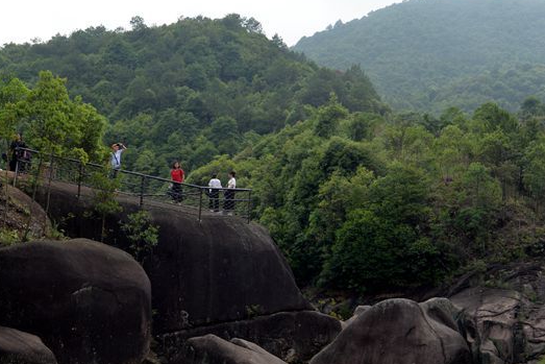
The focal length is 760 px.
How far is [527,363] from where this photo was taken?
102ft

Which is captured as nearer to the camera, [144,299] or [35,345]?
[35,345]

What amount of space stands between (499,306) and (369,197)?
10183 millimetres

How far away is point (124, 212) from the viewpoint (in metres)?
20.7

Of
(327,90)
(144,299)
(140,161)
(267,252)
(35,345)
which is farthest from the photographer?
(327,90)

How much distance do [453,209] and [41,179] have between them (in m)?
28.3

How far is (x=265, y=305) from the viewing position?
23399 mm

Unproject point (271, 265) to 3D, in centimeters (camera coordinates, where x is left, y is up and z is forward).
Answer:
(4, -262, 2401)

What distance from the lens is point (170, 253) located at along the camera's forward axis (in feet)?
69.5

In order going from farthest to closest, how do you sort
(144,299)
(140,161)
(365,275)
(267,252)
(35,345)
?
(140,161), (365,275), (267,252), (144,299), (35,345)

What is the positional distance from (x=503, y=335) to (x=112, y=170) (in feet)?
63.5

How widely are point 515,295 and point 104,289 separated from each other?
929 inches

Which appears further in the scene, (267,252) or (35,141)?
(267,252)

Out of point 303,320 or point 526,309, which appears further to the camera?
point 526,309

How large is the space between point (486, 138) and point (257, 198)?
15.3 meters

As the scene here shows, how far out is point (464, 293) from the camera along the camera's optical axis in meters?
37.5

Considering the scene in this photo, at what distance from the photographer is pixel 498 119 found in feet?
174

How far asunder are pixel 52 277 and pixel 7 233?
2.17m

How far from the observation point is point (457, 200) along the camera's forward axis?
42.8 m

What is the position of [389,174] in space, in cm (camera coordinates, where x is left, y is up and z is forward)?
(-645, 41, 4275)

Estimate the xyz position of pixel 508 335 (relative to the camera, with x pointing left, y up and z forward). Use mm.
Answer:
(-9812, -6396, 32725)

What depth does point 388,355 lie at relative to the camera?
13680 millimetres

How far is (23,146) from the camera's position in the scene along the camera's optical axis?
2188cm
